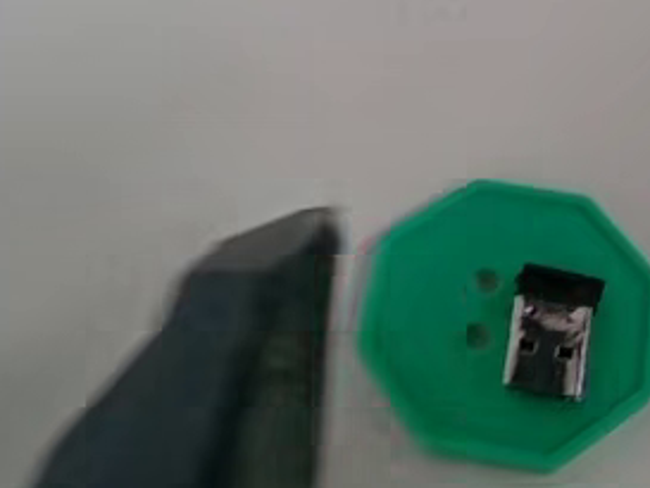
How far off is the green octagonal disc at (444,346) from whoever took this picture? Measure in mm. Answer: 145 mm
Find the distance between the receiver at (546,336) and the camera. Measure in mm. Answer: 141 mm
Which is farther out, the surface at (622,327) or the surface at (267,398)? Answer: The surface at (622,327)
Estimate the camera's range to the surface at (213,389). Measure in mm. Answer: 66 mm
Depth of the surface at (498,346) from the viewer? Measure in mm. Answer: 143 mm
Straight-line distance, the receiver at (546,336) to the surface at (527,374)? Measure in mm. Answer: 7 mm
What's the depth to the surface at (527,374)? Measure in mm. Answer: 139 mm
